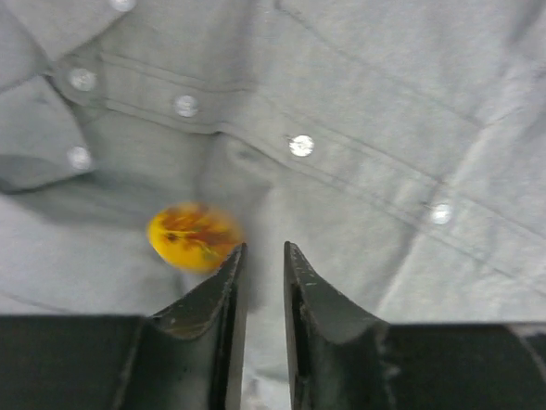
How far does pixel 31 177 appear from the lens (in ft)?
0.70

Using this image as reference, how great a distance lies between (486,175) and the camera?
0.21 m

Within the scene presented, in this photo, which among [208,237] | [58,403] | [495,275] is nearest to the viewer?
[58,403]

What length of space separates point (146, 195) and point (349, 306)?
0.16 metres

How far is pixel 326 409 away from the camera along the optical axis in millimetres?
53

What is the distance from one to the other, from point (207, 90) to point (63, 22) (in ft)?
0.28

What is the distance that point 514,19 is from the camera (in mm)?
188

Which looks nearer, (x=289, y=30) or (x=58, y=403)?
(x=58, y=403)

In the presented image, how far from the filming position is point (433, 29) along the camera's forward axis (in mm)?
190

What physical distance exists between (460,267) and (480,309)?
0.106ft

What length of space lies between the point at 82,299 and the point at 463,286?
0.24m

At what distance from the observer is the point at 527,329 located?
0.112ft

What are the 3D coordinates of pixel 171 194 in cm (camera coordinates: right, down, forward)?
(-6.1, -0.6, 21.6)

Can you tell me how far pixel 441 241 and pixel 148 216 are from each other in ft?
0.58

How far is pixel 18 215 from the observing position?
22.0 centimetres

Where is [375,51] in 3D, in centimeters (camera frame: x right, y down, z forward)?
(5.5, -8.2, 19.4)

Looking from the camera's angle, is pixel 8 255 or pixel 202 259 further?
pixel 8 255

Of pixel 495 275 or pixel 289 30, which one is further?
pixel 495 275

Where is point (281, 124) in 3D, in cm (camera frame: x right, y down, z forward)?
(0.5, -4.5, 20.4)

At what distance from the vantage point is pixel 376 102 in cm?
19.9

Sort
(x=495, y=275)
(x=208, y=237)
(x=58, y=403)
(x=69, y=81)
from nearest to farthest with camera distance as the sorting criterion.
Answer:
(x=58, y=403) < (x=208, y=237) < (x=69, y=81) < (x=495, y=275)

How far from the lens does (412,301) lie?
226 mm

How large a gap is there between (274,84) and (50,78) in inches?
4.92
